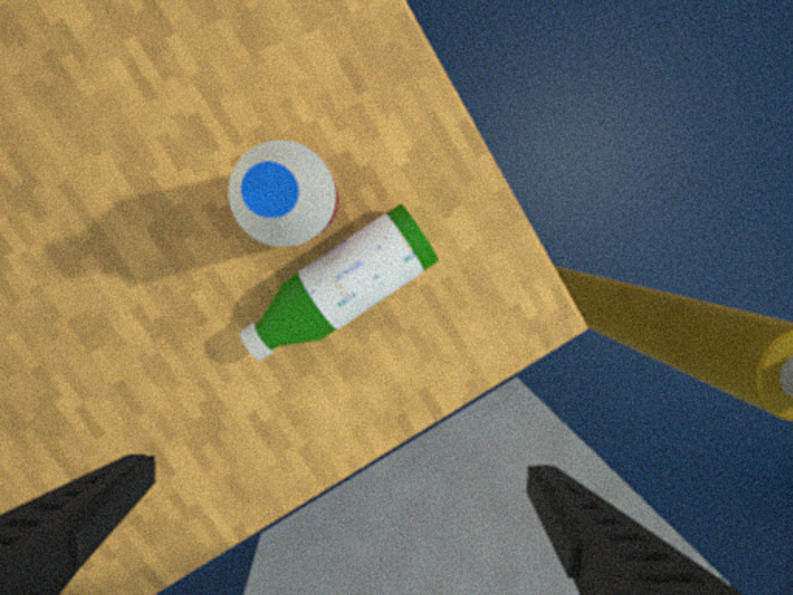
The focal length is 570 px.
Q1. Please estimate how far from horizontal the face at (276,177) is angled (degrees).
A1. around 0°

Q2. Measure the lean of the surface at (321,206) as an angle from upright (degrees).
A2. around 28°

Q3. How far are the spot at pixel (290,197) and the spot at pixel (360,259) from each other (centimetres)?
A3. around 14 centimetres

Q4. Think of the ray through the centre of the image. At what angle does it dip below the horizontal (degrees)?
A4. around 81°

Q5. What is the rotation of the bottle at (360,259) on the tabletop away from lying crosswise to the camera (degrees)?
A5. around 34°

